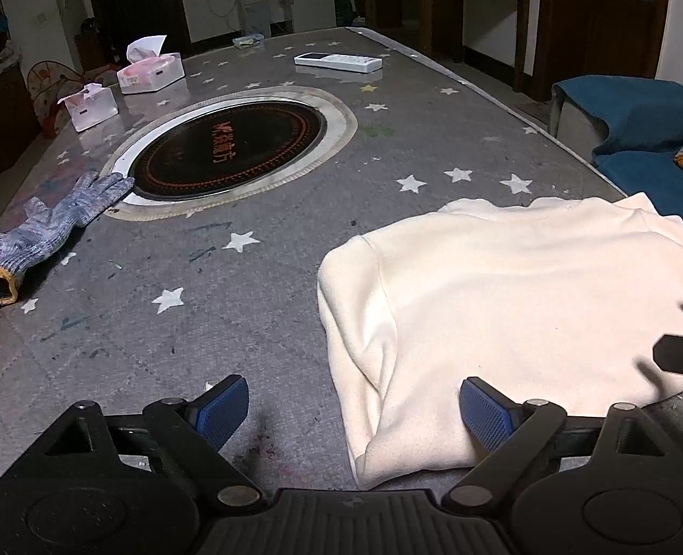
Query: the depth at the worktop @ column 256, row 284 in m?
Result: 0.253 meters.
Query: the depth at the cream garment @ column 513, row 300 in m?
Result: 0.199 meters.
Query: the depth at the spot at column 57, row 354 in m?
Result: 0.224 meters.
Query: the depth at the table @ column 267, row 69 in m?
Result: 0.622 meters.
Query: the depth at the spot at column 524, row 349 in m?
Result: 0.177 meters.
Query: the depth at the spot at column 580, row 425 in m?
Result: 0.086 meters.
